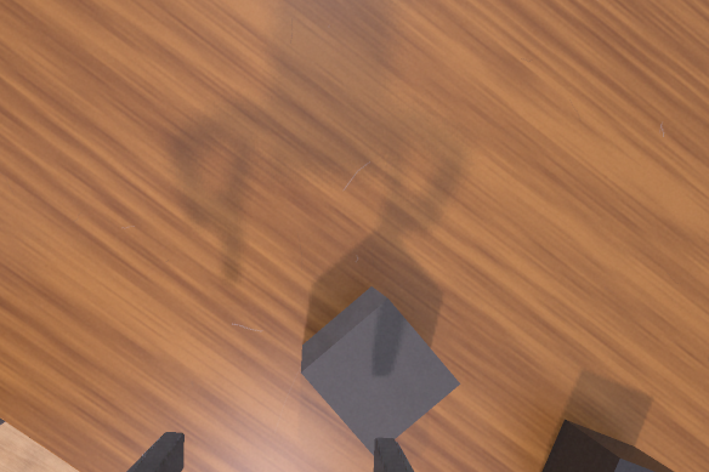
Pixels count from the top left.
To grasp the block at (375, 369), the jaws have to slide right.
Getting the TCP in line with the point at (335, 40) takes 2.2 centimeters right and 17.1 centimeters up.
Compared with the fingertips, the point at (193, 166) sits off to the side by 4.8 centimeters left.
